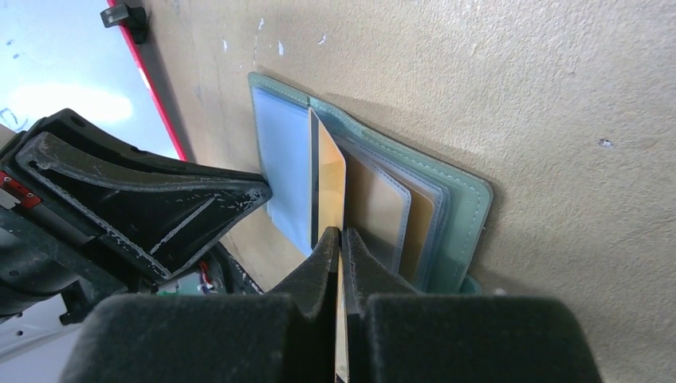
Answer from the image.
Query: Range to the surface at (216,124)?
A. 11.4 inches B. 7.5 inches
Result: A
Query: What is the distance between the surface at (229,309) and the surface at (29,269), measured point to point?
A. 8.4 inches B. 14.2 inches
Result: A
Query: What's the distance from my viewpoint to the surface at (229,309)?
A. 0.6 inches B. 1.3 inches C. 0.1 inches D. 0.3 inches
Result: B
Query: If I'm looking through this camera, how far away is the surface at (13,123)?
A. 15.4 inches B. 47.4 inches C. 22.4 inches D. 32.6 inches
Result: A
